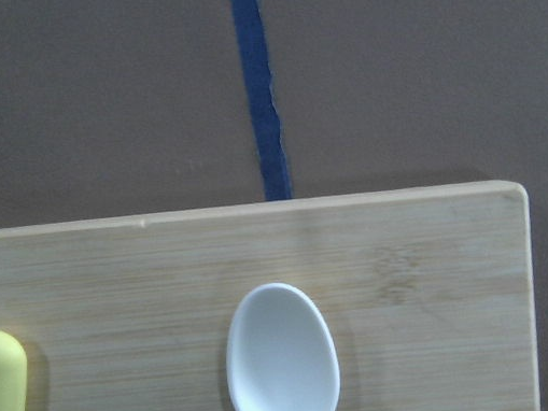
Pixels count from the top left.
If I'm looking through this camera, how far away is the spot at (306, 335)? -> It's 152 mm away.
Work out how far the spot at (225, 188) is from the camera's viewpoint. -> Maybe 169 mm.
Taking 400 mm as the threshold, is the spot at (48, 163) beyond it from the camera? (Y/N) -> N.
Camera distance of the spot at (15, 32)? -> It's 166 mm away.
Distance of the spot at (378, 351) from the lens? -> Estimated at 157 mm.
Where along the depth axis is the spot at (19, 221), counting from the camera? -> About 170 mm.
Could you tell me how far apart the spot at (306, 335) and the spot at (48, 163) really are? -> Straight line: 103 mm.
